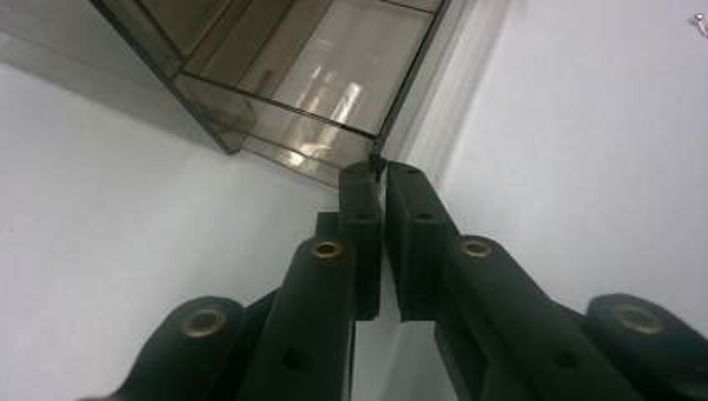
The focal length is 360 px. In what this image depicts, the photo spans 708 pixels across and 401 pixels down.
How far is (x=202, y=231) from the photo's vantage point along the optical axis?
118 mm

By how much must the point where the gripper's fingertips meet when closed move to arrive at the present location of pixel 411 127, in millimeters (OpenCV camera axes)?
(9, -31, 9)

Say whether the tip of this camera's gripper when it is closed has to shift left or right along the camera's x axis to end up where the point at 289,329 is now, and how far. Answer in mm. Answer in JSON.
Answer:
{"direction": "left", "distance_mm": 20}

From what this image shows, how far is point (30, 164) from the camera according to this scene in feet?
0.45

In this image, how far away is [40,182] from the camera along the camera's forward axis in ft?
0.43

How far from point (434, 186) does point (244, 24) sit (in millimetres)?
75

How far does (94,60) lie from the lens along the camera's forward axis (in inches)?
3.86

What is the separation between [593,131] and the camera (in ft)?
0.38

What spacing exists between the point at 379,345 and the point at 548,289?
0.05 meters

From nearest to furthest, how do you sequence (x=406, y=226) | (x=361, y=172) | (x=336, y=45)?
(x=406, y=226) → (x=361, y=172) → (x=336, y=45)

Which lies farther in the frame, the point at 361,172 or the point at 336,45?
the point at 336,45

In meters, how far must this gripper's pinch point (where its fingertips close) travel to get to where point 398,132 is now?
0.03

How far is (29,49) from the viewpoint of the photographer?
118 mm

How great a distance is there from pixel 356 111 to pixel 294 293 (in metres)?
0.08

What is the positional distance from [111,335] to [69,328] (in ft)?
0.05

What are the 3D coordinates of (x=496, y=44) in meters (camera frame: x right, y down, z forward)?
(0.053, -0.057, 0.131)

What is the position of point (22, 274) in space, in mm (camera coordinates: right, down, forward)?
(-110, 25, 120)

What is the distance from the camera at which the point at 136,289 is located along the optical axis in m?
0.11

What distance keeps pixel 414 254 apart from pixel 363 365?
0.133 feet

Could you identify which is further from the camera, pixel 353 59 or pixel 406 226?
pixel 353 59

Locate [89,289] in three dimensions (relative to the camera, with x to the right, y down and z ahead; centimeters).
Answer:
(-8.4, 2.9, 11.5)

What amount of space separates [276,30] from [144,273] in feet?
0.30

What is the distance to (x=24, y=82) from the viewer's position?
15.2cm

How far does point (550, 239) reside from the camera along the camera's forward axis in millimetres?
104

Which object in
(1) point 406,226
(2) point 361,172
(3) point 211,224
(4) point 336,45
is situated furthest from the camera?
(4) point 336,45

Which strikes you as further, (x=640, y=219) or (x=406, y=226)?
(x=640, y=219)

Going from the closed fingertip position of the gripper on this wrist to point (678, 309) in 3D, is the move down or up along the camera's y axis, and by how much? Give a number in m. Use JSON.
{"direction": "down", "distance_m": 0.022}
